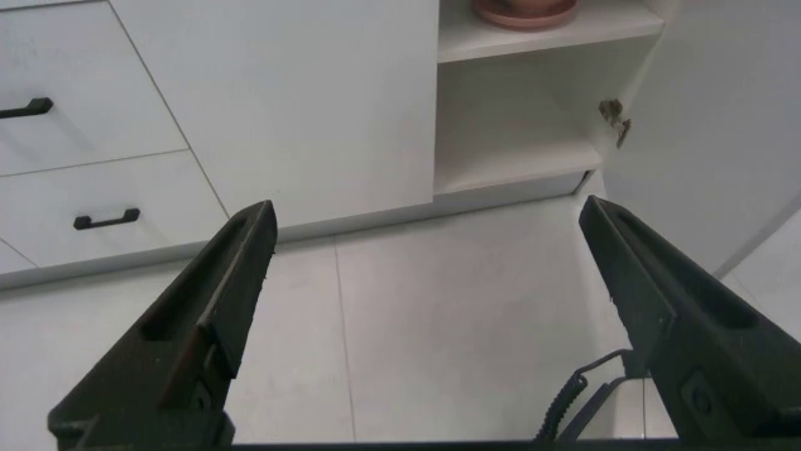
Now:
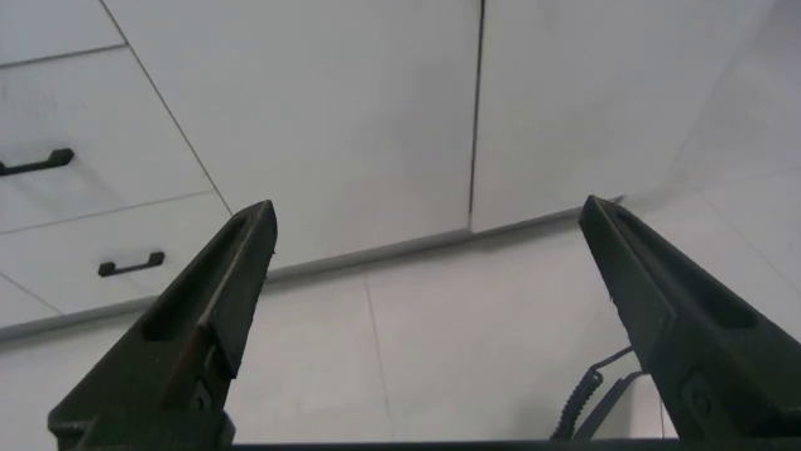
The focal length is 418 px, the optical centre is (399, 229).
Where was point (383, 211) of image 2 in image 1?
[350, 181]
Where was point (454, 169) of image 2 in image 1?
[417, 144]
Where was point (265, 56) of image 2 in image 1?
[237, 19]
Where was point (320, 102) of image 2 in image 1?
[289, 68]
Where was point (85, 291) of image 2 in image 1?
[60, 244]
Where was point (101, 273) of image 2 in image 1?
[76, 226]
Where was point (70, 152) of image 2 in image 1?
[49, 101]
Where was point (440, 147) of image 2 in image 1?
[403, 120]
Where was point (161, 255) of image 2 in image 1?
[136, 212]
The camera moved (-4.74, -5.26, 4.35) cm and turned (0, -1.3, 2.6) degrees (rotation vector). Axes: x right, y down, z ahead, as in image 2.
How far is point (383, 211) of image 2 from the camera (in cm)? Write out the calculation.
Same point in image 1: (350, 181)
Lens distortion: small
With the camera's turn undone = (350, 181) rotated by (0, 1.3, -2.6) degrees = (357, 183)
Shift in y = 183 - 211 = -28 px
Pixels from centre = 183 - 229 = -46 px
Depth = (focal length * move down - pixels from centre * move ahead) / shift = (418 * (-5.26) - (-46) * 4.35) / (-28) = (-2198.68 - (-200.1)) / (-28) = -1998.58 / (-28) = 71.4 cm
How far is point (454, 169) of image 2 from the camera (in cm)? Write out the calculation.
Same point in image 1: (417, 144)
Lens distortion: small
With the camera's turn undone = (417, 144) rotated by (0, 1.3, -2.6) degrees = (423, 143)
Shift in x = 423 - 454 = -31 px
Pixels from centre = 423 - 399 = 24 px
Depth = (focal length * move right - pixels from centre * move ahead) / shift = (418 * (-4.74) - 24 * 4.35) / (-31) = (-1981.32 - 104.4) / (-31) = -2085.72 / (-31) = 67.3 cm
